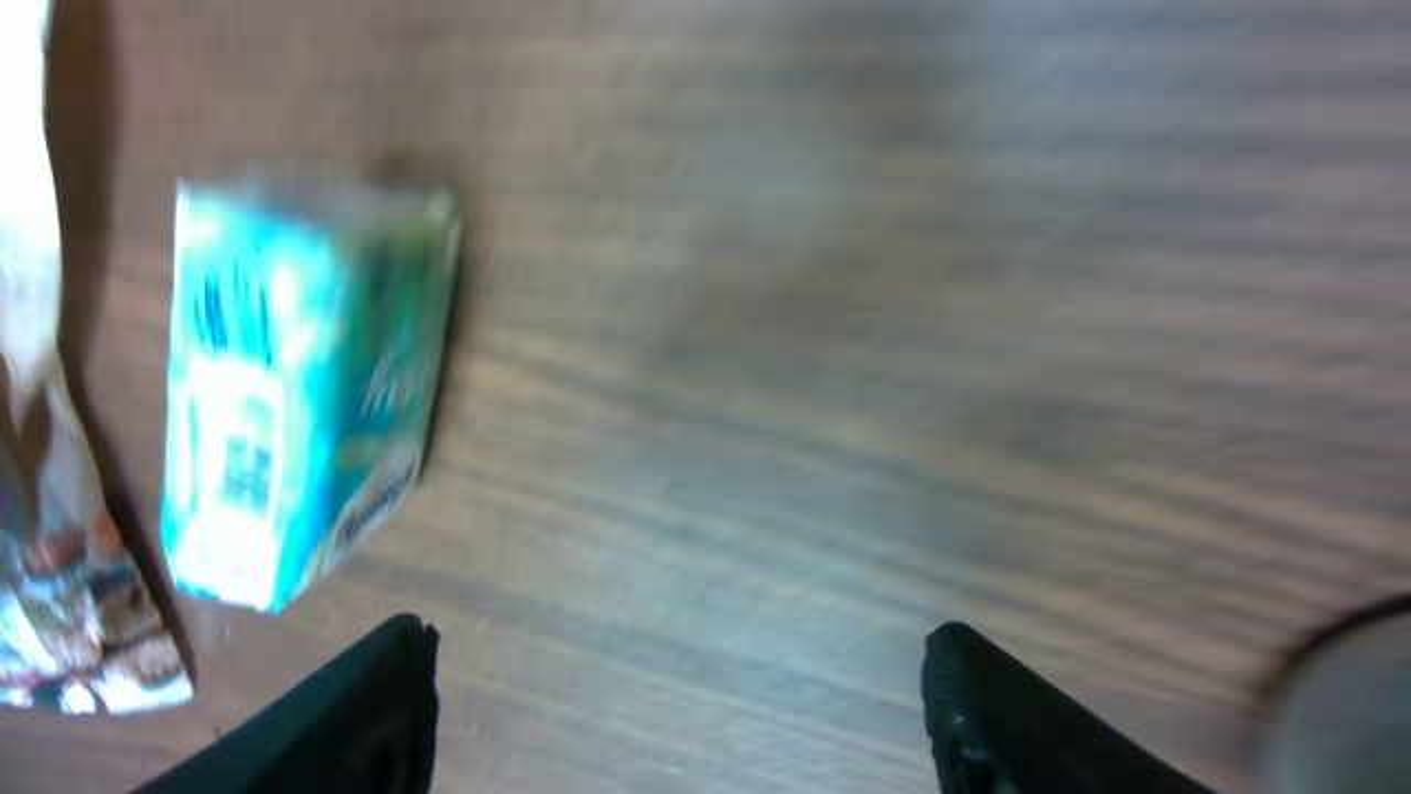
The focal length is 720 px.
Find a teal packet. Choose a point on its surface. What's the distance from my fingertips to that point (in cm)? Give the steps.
Where the fingertips would meet: pixel (697, 656), depth ≈ 9.5 cm
Teal packet: pixel (316, 261), depth ≈ 11.1 cm
Forward = object depth − fingertip depth = 11.1 − 9.5 = 1.6 cm
Right of the fingertips ≈ -5.9 cm
Down from the fingertips ≈ -5.5 cm
Distance = √(forward² + right² + down²) = √(1.6² + (-5.9)² + (-5.5)²) = 8.2 cm
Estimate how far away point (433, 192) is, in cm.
15.2
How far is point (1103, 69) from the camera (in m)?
0.117
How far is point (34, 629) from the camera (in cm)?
19.2
